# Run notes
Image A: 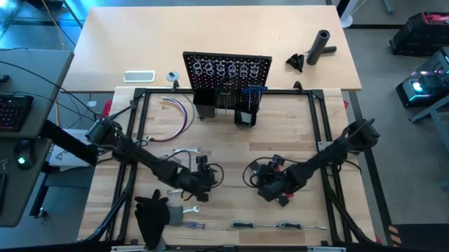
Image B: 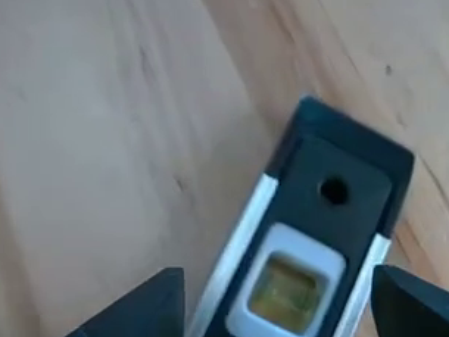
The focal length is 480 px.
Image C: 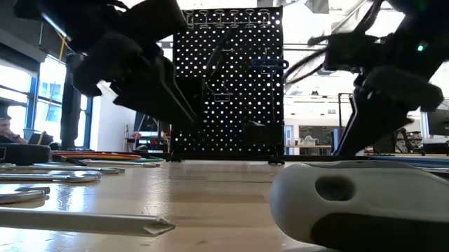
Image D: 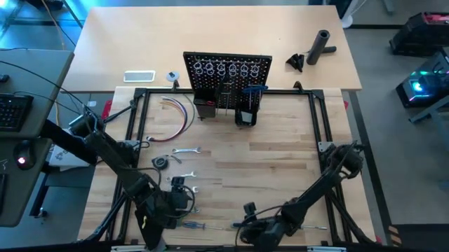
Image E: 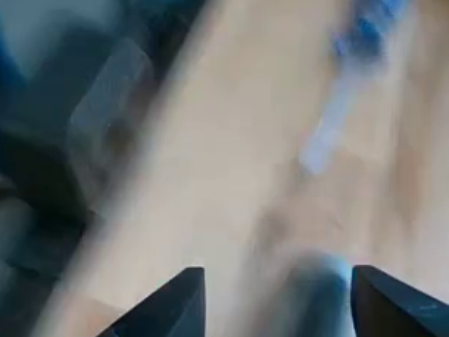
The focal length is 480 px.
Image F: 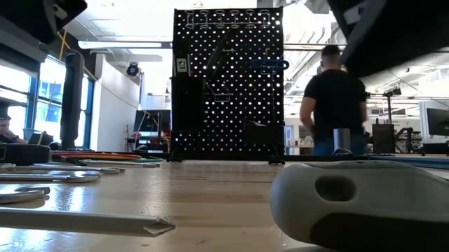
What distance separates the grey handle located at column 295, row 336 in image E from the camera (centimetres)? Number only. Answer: 15.6
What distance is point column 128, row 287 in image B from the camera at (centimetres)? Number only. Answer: 13.1
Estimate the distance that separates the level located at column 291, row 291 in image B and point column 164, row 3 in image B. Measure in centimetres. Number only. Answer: 10.1
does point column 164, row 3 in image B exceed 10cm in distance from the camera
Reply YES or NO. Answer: YES
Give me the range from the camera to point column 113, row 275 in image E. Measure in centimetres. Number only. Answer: 15.9
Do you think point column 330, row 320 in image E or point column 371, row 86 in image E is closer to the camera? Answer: point column 330, row 320 in image E
